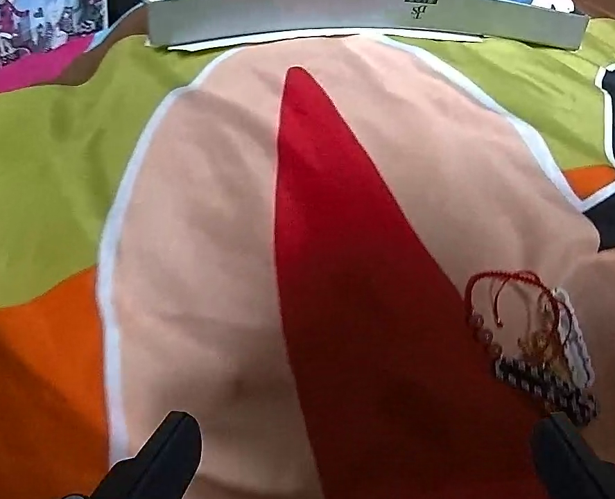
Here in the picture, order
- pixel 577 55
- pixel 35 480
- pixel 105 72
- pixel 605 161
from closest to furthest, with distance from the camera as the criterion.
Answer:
pixel 35 480, pixel 605 161, pixel 105 72, pixel 577 55

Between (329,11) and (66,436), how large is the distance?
0.279 meters

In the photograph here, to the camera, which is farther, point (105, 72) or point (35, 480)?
point (105, 72)

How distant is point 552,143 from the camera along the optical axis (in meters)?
0.236

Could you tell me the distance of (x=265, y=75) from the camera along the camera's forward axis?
0.792 ft

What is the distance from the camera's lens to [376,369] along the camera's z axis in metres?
0.173

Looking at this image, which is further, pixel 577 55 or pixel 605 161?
pixel 577 55

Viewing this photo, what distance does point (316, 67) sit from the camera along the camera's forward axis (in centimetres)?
24.7

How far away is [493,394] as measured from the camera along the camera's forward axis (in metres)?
0.172

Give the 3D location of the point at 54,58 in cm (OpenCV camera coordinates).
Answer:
(-29.9, -22.7, 39.6)

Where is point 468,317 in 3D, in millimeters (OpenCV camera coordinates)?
(80, 33, 198)

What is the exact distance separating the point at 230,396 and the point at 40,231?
5.41 inches

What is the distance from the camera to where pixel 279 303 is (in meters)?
0.184

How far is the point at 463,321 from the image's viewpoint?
7.75 inches

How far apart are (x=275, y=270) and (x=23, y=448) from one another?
13.5cm

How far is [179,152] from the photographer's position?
8.11 inches

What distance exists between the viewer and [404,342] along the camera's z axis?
18.4 centimetres

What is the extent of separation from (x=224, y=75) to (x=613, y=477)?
264 mm

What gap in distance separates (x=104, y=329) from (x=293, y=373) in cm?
8.5

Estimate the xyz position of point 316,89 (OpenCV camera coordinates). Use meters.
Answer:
(0.003, -0.094, 0.238)

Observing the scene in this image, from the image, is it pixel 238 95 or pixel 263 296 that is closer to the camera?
pixel 263 296

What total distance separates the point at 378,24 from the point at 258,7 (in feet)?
0.271

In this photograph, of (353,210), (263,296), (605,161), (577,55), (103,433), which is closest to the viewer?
(103,433)
